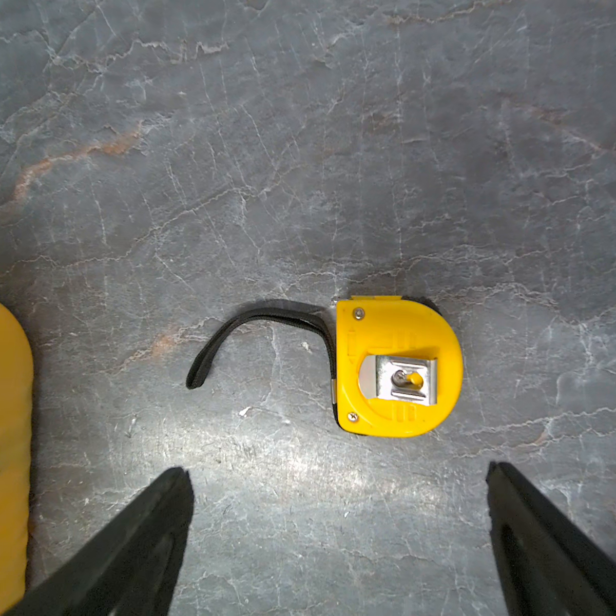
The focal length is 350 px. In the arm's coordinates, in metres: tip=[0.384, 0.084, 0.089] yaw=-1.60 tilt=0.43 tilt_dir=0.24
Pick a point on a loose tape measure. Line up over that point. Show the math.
Loose tape measure: at (400, 367)
Spot straight below the gripper: (354, 416)
Offset right in the image ≈ 0.019 m
Offset up in the image ≈ 0.022 m
Image right, in the arm's axes = (cos(yaw), sin(yaw)) = (cos(-1.60), sin(-1.60)) = (-0.029, -1.000)
Image up, in the arm's axes = (-sin(yaw), cos(yaw)) = (1.000, -0.029)
Move = offset right * image right + offset up * image up = 0.019 * (-0.029, -1.000) + 0.022 * (1.000, -0.029) = (0.021, -0.020) m
New position = tip + move = (0.384, 0.084) + (0.021, -0.020) = (0.405, 0.064) m
Length of the move = sqrt(0.021^2 + (-0.020)^2) = 0.029 m
Already lined up (within 0.02 m)? 0.029 >= 0.02, so no
